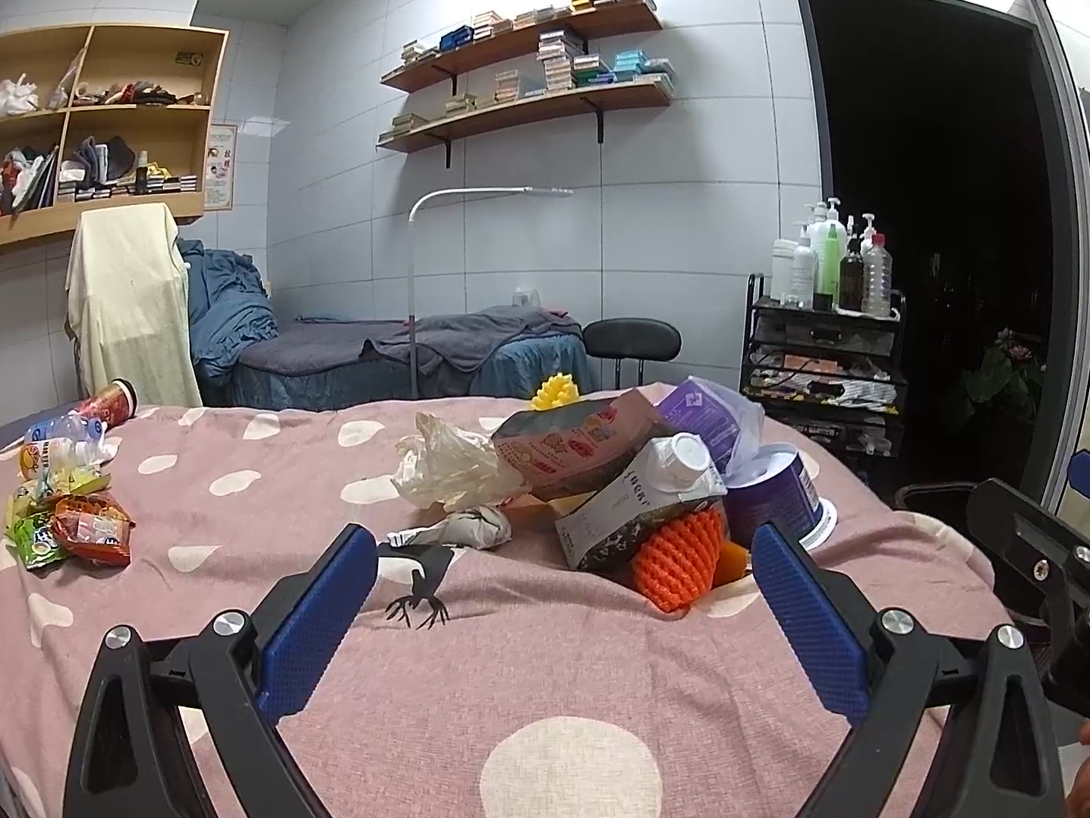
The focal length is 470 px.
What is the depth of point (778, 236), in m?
1.269
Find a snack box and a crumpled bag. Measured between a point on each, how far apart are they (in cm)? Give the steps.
Snack box: pixel (580, 447), depth ≈ 29.3 cm
Crumpled bag: pixel (451, 466), depth ≈ 28.9 cm
Gap in the image plane ≈ 8.3 cm
Depth gap = 29.3 − 28.9 = 0.4 cm
Distance = √(gap in the image plane² + depth gap²) = √(8.3² + 0.4²) = 8.3 cm
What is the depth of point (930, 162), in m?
1.104
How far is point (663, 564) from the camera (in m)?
0.258
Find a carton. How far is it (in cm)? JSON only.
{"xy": [641, 500], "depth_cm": 27.6}
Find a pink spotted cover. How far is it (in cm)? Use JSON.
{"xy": [565, 687], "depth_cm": 17.9}
